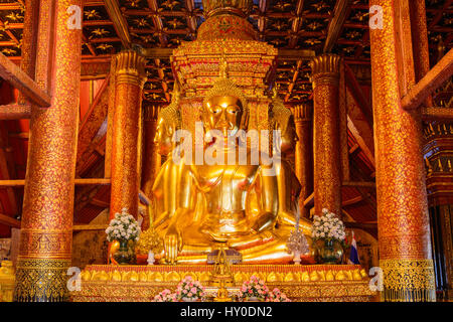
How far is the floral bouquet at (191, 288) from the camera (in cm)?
403.1
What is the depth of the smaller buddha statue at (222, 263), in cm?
448.8
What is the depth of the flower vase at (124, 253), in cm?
539.5
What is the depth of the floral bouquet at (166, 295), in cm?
415.6
